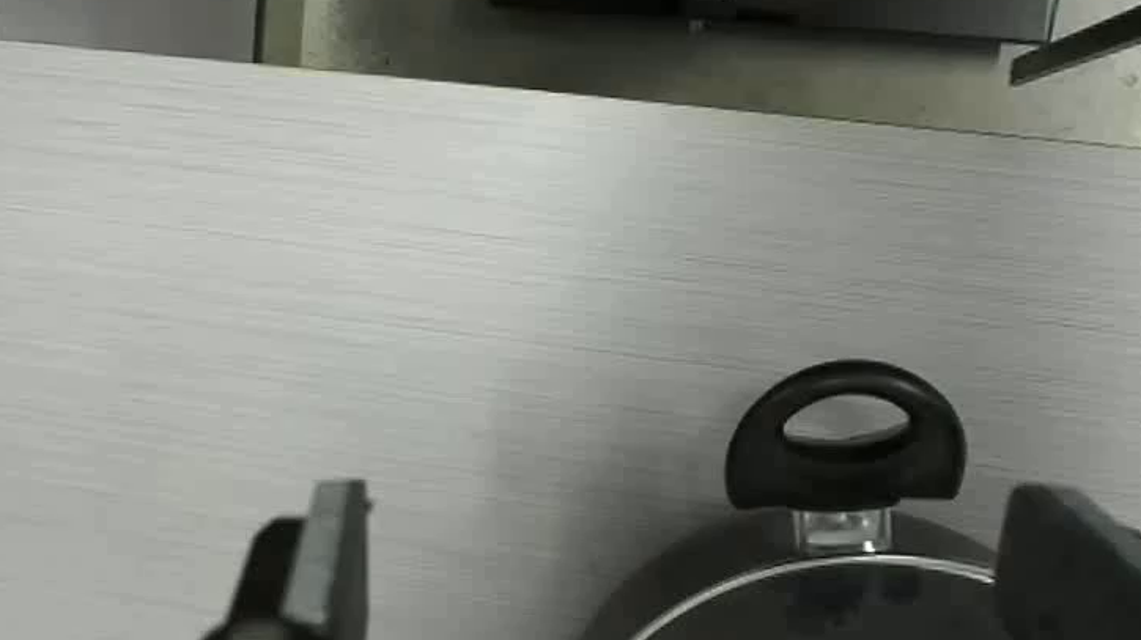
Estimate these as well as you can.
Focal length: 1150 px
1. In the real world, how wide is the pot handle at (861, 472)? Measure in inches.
2.2 inches.
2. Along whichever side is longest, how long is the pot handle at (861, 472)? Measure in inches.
3.3 inches.
